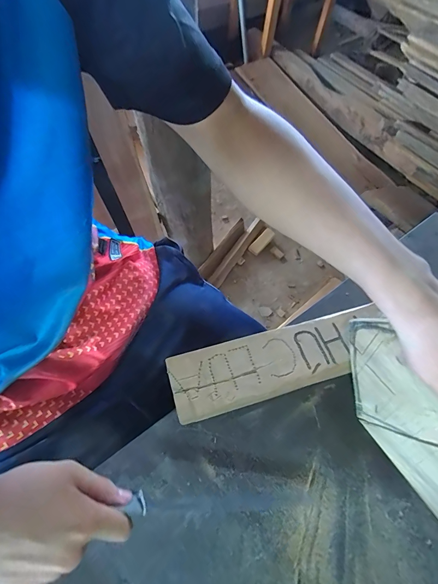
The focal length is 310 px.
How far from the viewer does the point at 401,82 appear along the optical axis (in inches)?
49.86

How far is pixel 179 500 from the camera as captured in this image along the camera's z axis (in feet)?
1.068

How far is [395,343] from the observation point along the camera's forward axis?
0.291 m

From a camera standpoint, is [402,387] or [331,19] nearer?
[402,387]

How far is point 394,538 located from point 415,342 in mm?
231

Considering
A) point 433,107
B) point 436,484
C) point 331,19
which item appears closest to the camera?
point 436,484

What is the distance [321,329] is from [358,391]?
3.17 inches

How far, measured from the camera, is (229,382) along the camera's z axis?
349 mm

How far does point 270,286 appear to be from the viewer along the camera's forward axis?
4.151 feet

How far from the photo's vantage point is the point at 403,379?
11.45 inches

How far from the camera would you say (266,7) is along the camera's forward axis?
5.199 feet

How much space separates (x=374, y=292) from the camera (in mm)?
249

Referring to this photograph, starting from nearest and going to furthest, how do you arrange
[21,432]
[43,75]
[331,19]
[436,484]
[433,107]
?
[43,75], [436,484], [21,432], [433,107], [331,19]

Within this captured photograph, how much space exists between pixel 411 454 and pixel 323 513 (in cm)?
11.0

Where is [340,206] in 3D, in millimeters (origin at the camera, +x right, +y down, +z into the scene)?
(102, -72, 262)

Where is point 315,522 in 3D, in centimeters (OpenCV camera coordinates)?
(10.0, 23.7, 32.1)

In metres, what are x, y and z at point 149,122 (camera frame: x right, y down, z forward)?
(-0.179, -0.435, 0.800)

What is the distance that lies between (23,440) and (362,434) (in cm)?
39.2

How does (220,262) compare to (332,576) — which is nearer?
(332,576)

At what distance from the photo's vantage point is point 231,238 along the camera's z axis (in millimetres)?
1368

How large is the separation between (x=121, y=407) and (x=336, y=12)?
2.824 meters

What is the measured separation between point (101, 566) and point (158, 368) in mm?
202

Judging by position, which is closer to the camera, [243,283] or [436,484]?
[436,484]
